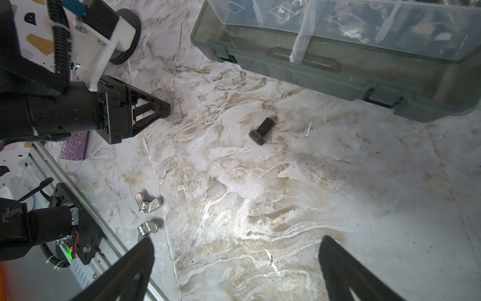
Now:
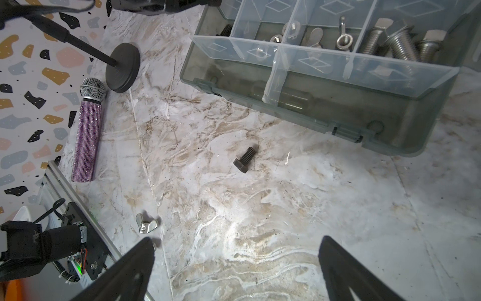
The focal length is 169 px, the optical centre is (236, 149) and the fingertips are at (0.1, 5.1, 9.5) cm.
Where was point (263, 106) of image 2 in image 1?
[287, 67]
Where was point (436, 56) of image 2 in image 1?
out of view
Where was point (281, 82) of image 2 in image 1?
[306, 44]
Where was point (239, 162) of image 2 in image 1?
[256, 132]
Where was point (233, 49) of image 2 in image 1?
[252, 8]
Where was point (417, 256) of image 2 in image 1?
[451, 228]
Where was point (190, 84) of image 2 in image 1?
[201, 48]
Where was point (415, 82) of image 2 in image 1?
[461, 39]
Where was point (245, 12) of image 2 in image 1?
out of view
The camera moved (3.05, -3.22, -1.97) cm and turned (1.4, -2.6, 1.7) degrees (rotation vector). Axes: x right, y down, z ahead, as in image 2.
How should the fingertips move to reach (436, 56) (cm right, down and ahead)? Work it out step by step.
In image 1: out of view, so can't triangulate
Depth ≈ 16.5 cm
Right of the camera ≈ 19.7 cm
Down from the camera ≈ -8.5 cm
From the fingertips = (right, down, depth) - fingertips = (19.7, -8.5, 16.5) - (0.1, 5.1, 9.5) = (19.6, -13.6, 7.0) cm
Between the fingers? no
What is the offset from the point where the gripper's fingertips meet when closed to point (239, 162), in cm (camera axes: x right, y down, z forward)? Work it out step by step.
In image 1: (256, 132)
Lens distortion: small, but non-square pixels can throw off triangulation
Depth ≈ 23.4 cm
Right of the camera ≈ 0.4 cm
Down from the camera ≈ 1.6 cm
From the fingertips = (right, down, depth) - fingertips = (0.4, 1.6, 23.4) - (0.1, 5.1, 9.5) = (0.3, -3.5, 13.9) cm
Between the fingers? no
